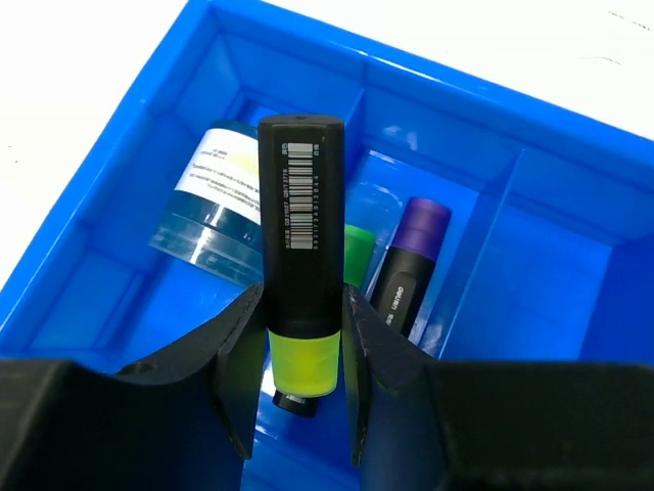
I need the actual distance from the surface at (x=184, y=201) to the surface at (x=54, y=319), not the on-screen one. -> The distance is about 8.2 centimetres.
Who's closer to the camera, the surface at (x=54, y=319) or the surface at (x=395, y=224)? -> I'd say the surface at (x=54, y=319).
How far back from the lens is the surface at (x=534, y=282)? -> Around 22.8 centimetres.
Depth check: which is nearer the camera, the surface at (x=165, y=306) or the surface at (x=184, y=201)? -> It's the surface at (x=184, y=201).
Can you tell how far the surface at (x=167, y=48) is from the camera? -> It's 19.1 centimetres away.
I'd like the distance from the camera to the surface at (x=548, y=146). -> 17.8 centimetres from the camera.
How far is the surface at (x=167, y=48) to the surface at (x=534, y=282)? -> Around 23.1 centimetres, point to point.
